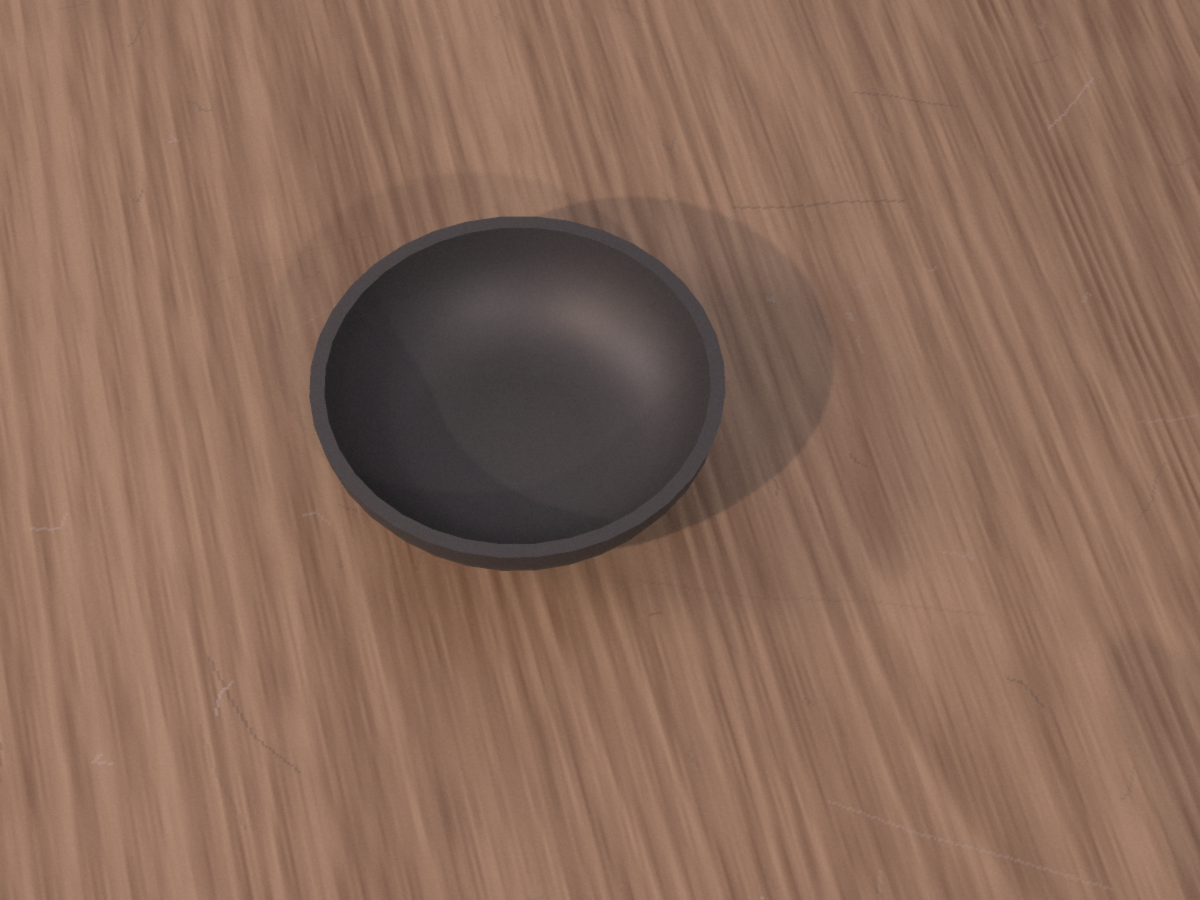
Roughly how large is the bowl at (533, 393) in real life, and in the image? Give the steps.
Actual span ≈ 8.2 cm
Endpoints: (309, 393), (724, 393)
Apparent span = 724 − 309 = 415 px
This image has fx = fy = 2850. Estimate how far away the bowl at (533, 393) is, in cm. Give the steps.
Depth = focal length × actual span / apparent span = 2850 × 8.2 / 415 = 56.3 cm
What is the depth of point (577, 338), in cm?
59.5
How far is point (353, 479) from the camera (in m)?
0.552
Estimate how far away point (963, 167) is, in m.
0.629
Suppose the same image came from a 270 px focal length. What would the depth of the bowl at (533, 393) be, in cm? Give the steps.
Depth = focal length × actual span / apparent span = 270 × 8.2 / 415 = 5.3 cm
